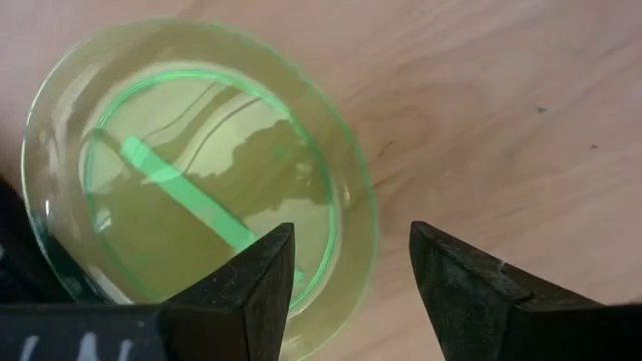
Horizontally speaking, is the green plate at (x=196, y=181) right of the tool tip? no
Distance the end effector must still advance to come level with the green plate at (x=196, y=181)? approx. 3.9 centimetres
